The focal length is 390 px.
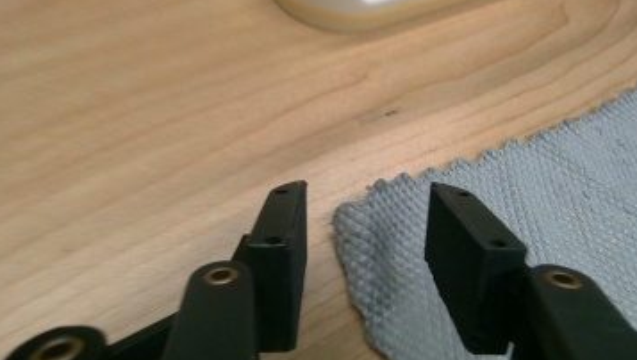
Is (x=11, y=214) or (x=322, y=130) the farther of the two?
(x=322, y=130)

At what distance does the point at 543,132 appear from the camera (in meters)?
0.154

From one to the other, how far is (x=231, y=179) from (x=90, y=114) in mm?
54

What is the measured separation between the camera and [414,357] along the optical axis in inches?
4.00

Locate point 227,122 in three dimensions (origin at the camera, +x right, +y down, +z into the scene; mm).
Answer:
(-32, -20, 138)

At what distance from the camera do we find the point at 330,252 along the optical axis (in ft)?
0.383

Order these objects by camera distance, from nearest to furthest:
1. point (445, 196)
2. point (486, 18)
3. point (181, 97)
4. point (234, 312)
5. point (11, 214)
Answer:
point (234, 312), point (445, 196), point (11, 214), point (181, 97), point (486, 18)

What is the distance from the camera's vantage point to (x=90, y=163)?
12.3 cm

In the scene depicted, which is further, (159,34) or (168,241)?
(159,34)

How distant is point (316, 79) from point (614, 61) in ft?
0.499

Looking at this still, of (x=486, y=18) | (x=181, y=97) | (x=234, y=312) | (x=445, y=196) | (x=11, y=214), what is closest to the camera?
(x=234, y=312)

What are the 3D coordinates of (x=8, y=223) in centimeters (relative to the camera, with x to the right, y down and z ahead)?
(-8.7, 1.2, 11.0)

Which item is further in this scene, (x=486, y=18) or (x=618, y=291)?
(x=486, y=18)

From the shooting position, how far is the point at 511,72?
0.173m

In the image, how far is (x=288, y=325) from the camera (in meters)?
0.075

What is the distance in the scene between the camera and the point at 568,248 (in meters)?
0.126

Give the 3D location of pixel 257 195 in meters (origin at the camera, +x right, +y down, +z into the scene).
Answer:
(-0.019, 0.005, 0.124)

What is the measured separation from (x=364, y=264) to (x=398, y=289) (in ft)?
0.040

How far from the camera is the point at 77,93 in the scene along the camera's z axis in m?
0.136

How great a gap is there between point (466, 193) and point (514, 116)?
87 millimetres

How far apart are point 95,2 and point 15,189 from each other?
0.089 metres

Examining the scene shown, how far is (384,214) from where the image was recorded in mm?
109

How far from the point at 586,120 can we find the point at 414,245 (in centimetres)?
11.4
